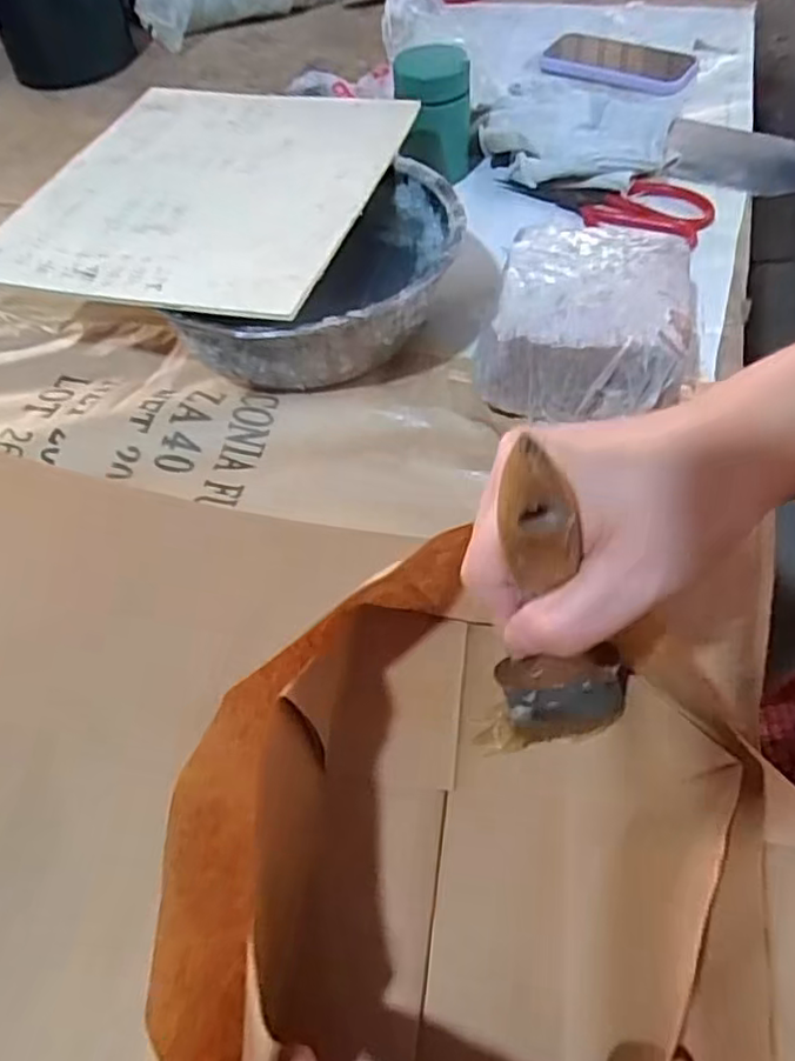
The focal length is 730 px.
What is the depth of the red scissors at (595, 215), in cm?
60.4
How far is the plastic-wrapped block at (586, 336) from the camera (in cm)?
46.8
